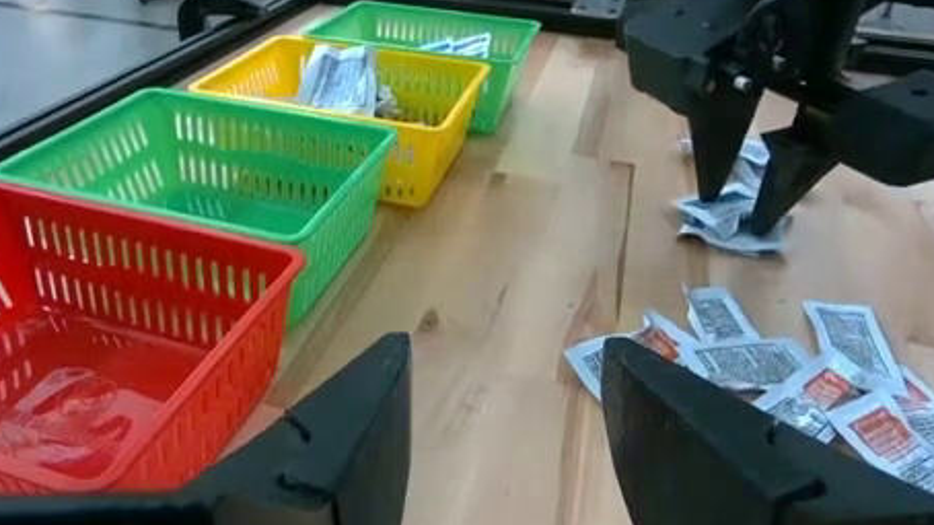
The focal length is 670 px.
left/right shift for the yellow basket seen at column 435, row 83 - 2.4 cm left
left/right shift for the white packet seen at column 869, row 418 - 16.3 cm right
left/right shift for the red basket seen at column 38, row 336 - 19.8 cm left
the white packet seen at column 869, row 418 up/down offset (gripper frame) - 10.6 cm down
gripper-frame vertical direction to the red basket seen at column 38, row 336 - down
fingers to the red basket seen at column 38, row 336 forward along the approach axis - 17.0 cm
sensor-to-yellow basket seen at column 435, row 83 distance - 48.3 cm
